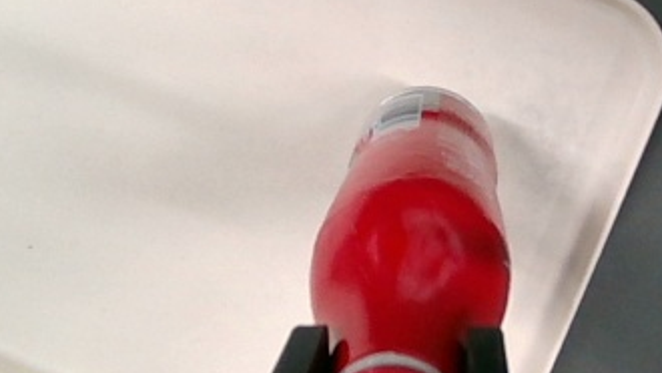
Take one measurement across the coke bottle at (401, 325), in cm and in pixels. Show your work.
Physical size ≈ 3.7 cm
Endpoints: (318, 324), (499, 327)
Size in the image = sqrt((499 - 318)^2 + (327 - 324)^2) = 181 px
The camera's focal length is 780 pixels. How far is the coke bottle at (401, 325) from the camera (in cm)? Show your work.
Depth = focal length * physical size / size in the image = 780 * 3.7 / 181 = 15.9 cm
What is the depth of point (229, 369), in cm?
36.1
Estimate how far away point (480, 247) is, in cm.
17.0
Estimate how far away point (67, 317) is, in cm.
36.5
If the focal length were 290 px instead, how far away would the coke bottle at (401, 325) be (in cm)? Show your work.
Depth = focal length * physical size / size in the image = 290 * 3.7 / 181 = 5.9 cm
